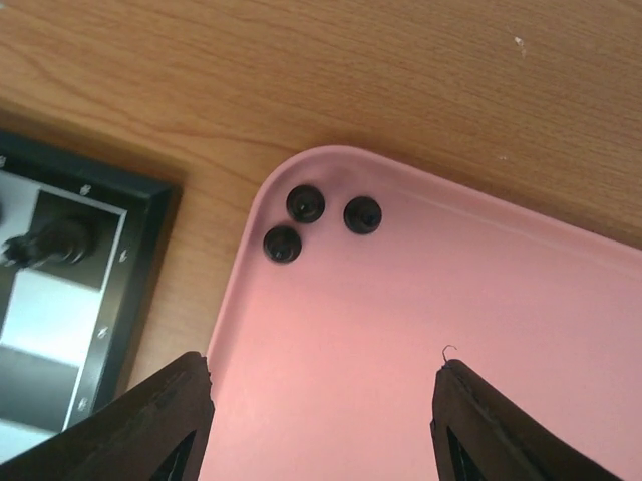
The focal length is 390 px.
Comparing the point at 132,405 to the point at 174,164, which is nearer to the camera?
the point at 132,405

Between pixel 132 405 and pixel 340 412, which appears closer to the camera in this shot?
pixel 132 405

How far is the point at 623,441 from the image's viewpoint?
18.1 cm

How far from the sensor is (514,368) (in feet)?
0.574

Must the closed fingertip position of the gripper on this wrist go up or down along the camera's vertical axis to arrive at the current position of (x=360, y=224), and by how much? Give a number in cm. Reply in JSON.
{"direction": "up", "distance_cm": 4.0}

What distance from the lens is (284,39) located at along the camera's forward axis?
0.515ft

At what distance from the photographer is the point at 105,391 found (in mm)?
156

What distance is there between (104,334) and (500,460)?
0.144 metres

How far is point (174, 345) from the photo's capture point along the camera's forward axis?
6.69 inches

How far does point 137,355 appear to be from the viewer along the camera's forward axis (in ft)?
0.556

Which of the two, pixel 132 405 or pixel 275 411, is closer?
pixel 132 405

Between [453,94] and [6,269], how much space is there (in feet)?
0.619

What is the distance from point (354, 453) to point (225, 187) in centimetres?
13.1

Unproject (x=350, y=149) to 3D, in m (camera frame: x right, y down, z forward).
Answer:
(0.011, -0.034, 0.149)

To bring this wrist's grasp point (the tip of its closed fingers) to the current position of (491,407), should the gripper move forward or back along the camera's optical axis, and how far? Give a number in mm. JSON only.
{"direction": "back", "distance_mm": 26}

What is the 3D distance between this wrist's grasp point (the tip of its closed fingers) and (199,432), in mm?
32

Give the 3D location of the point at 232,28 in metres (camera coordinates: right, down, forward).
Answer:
(-0.036, -0.084, 0.156)

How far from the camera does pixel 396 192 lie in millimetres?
162

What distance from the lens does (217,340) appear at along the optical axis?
6.22 inches

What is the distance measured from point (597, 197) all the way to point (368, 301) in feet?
0.361

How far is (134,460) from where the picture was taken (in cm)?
6.3

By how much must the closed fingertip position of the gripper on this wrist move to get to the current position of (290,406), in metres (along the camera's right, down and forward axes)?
(-0.015, 0.040, 0.077)

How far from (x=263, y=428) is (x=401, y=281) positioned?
0.089m

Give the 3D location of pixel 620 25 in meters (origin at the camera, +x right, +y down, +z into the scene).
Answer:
(0.124, -0.089, 0.162)

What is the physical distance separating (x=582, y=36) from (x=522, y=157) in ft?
0.180
